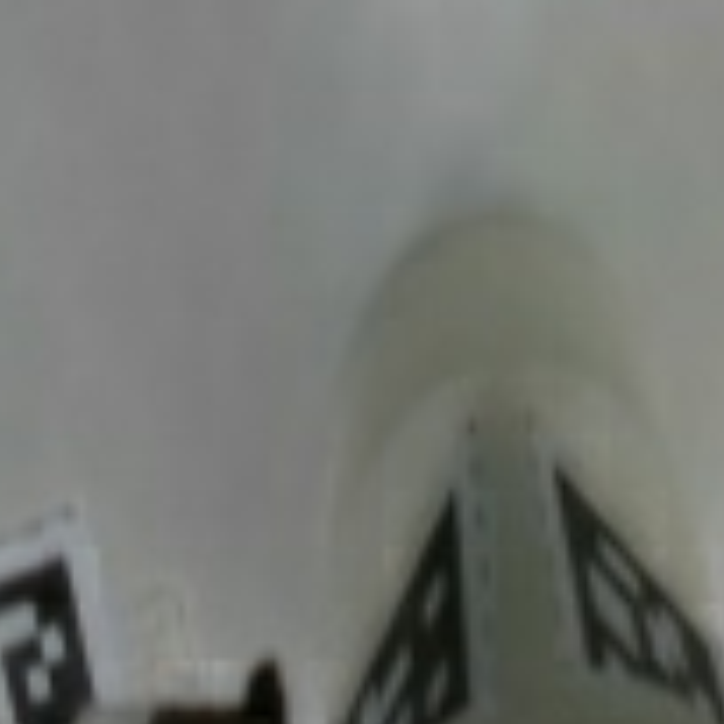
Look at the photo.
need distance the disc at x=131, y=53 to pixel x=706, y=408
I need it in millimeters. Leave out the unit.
74
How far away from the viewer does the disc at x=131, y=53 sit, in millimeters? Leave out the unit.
131
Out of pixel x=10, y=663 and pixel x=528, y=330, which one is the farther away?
pixel x=10, y=663
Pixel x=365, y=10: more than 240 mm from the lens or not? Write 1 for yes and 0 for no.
0
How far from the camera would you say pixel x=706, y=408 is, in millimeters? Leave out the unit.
139
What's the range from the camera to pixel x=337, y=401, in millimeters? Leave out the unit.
140
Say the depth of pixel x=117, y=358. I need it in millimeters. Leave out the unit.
140
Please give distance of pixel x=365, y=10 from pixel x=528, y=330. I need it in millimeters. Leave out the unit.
28
